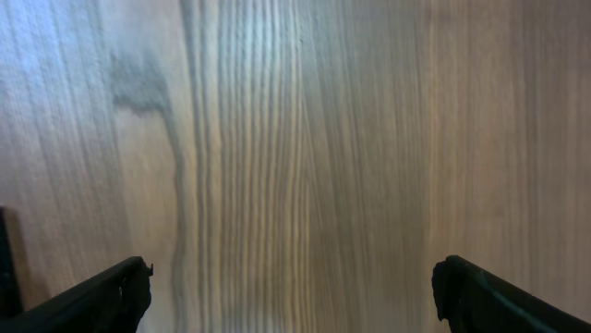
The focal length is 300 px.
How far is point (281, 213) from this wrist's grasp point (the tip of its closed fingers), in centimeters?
17.5

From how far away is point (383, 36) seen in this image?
0.273m

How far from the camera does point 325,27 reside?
261 millimetres

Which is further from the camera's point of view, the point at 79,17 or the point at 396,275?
the point at 396,275

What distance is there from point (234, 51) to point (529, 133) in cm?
32.0

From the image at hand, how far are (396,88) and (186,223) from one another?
0.740ft

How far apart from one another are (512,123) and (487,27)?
4.06 inches

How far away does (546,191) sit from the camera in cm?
33.7

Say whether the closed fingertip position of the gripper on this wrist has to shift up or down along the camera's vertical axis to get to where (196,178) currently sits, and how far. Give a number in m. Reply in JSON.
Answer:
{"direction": "up", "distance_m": 0.024}

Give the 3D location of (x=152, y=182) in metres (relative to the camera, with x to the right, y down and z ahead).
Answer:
(-0.117, 0.013, 0.243)

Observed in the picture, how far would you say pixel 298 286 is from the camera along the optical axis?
0.922 ft

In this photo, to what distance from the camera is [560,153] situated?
0.335 m

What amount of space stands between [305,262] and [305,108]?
5.55 inches

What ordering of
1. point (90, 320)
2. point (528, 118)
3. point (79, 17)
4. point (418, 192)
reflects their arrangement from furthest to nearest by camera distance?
point (528, 118)
point (418, 192)
point (79, 17)
point (90, 320)

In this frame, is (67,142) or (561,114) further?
(561,114)

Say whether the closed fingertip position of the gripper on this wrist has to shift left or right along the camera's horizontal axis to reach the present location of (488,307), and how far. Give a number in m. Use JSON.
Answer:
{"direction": "right", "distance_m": 0.048}

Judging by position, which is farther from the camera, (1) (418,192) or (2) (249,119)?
(1) (418,192)

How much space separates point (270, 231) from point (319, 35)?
17.8cm

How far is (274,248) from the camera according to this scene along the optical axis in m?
0.272

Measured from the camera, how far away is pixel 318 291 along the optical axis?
28.6 centimetres

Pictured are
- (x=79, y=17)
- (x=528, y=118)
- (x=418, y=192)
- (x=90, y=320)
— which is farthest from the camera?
(x=528, y=118)

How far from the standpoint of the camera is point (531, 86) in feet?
1.037

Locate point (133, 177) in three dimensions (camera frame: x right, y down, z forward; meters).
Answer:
(-0.131, 0.008, 0.240)

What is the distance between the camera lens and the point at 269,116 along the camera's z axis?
25.8cm

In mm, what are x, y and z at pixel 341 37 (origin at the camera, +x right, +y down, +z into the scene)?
(40, -115, 265)

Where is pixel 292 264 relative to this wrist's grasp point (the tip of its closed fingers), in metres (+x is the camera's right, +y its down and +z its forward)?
(-0.003, 0.056, 0.182)

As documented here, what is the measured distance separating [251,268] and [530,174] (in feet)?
1.040
